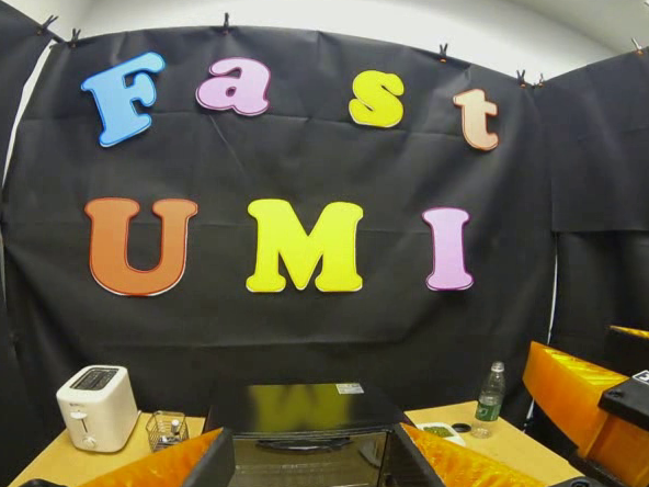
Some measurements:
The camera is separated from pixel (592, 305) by 32.4 inches.
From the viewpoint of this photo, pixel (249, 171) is 37.1 inches away.
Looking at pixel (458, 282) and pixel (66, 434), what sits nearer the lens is pixel (66, 434).
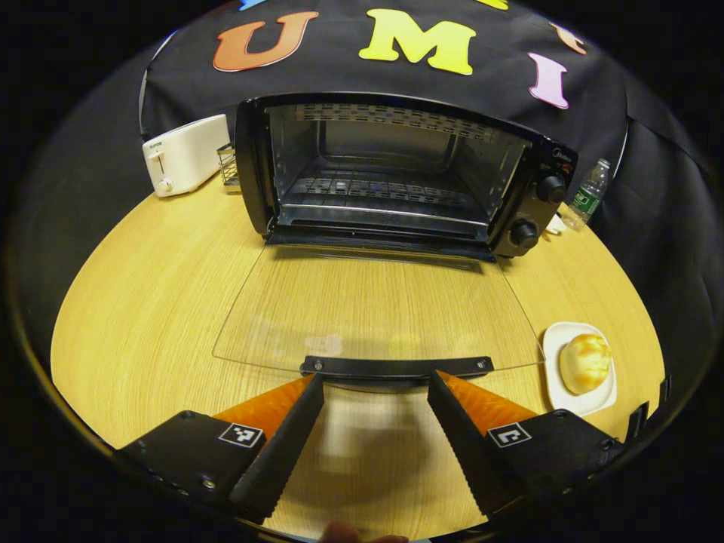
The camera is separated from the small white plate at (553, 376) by 6.1 inches.
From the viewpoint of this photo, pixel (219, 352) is 7.0 inches away.
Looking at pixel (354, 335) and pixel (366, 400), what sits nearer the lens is pixel (366, 400).
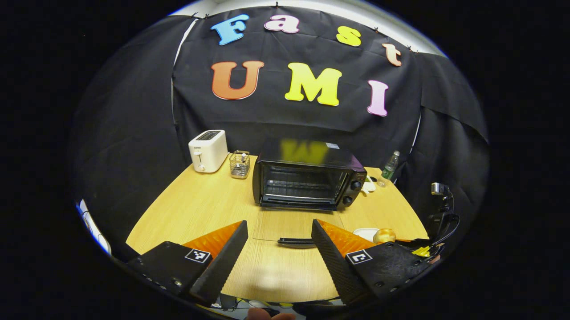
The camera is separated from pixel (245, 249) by 11.6 inches.
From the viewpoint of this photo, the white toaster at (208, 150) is 20.1 inches away.
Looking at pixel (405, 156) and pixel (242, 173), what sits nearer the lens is pixel (242, 173).
